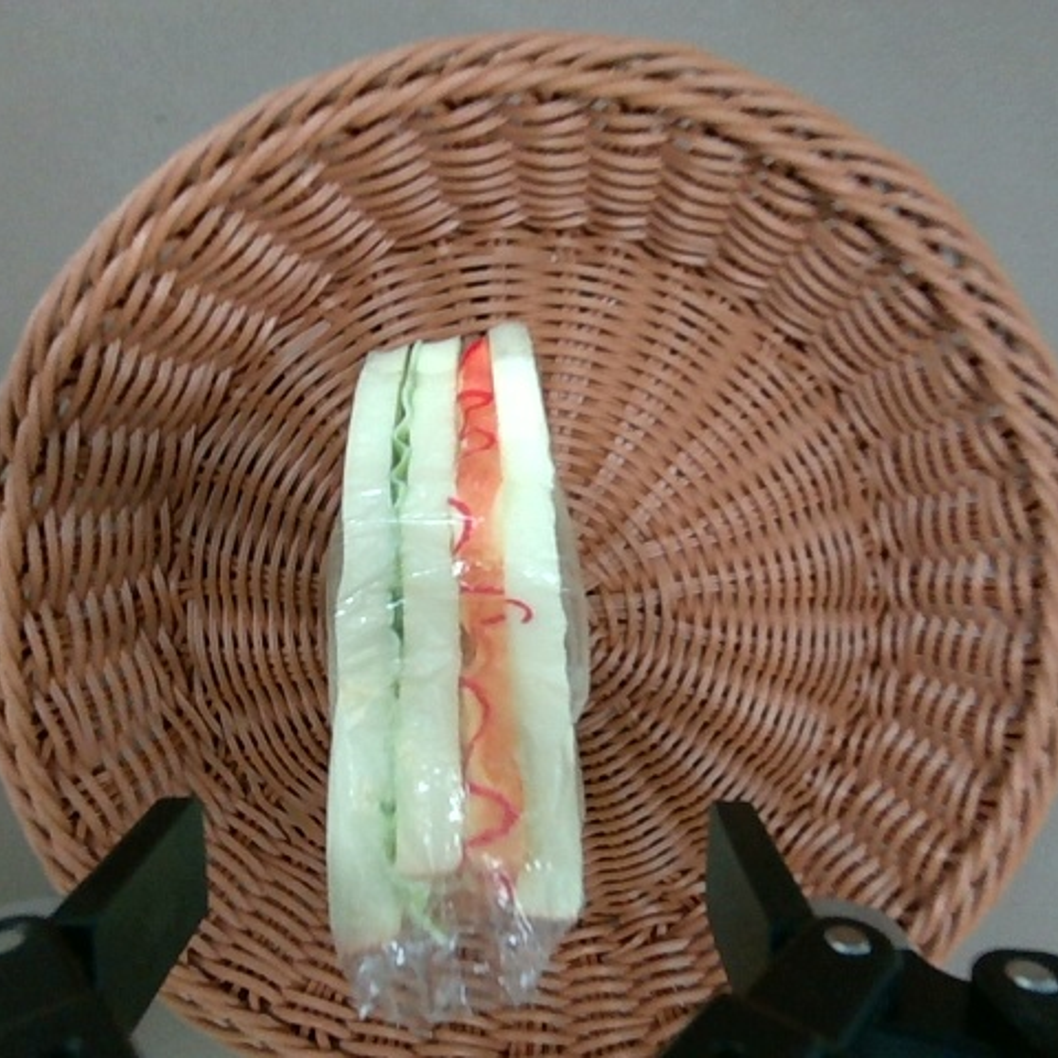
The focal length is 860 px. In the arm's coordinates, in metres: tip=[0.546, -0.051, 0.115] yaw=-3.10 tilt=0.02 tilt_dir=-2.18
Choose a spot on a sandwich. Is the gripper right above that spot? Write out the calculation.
Sandwich: pixel (455, 686)
Where the gripper would land: (462, 814)
Error right in the picture ≈ -0.002 m
Error up in the picture ≈ 0.023 m
Picture right, in the arm's axes = (cos(yaw), sin(yaw)) = (cos(-3.10), sin(-3.10)) = (-0.999, -0.042)
Picture up, in the arm's axes = (-sin(yaw), cos(yaw)) = (0.042, -0.999)
Move = error right × picture right + error up × picture up = -0.002 × (-0.999, -0.042) + 0.023 × (0.042, -0.999) = (0.003, -0.023) m
Target = tip + move = (0.546, -0.051) + (0.003, -0.023) = (0.549, -0.074) m
Length of the move = √(0.003² + (-0.023)²) = 0.023 m
Lined up (within 0.02 m)? 0.023 ≥ 0.02, so no
